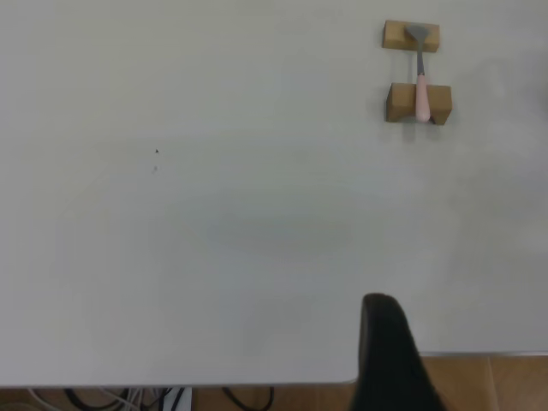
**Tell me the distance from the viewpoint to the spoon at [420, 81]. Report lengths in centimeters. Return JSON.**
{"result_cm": 54.1}

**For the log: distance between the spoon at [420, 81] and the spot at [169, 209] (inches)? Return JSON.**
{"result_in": 11.2}

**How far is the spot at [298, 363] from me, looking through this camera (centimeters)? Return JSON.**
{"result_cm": 45.3}

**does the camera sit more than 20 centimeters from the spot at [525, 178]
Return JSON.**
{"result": true}

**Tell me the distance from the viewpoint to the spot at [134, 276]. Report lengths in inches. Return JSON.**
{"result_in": 19.1}

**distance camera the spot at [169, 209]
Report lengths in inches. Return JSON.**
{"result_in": 20.3}

